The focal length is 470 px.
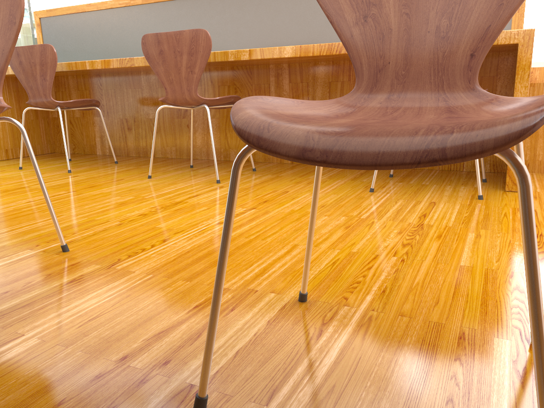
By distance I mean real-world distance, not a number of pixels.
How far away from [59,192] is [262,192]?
91 centimetres

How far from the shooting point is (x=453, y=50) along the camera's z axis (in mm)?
688

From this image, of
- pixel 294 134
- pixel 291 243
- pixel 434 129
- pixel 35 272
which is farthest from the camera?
pixel 291 243

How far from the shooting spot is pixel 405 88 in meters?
0.72

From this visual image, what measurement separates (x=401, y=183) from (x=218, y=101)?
923mm

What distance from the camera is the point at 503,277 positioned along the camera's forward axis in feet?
3.38

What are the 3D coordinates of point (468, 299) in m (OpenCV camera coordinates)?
(0.39, 0.19, 0.93)

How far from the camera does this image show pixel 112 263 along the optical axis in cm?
118

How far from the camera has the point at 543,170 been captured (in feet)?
7.28

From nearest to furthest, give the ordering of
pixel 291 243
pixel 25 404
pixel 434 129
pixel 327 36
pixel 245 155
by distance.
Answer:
1. pixel 434 129
2. pixel 245 155
3. pixel 25 404
4. pixel 291 243
5. pixel 327 36

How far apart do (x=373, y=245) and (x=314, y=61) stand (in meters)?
1.52

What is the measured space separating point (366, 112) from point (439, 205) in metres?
1.06

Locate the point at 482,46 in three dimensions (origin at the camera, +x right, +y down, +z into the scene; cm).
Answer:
(30, -22, 67)

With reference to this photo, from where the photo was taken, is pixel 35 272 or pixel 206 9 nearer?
pixel 35 272

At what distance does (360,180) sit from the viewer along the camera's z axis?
7.13 feet

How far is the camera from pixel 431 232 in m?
1.36

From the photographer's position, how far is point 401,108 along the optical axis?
713mm

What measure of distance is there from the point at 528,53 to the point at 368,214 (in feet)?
2.85

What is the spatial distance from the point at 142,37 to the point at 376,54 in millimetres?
1750

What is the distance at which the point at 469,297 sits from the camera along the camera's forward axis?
3.07 feet

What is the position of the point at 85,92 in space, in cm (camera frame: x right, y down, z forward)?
(-132, -78, 332)

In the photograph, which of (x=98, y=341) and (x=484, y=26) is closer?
(x=484, y=26)
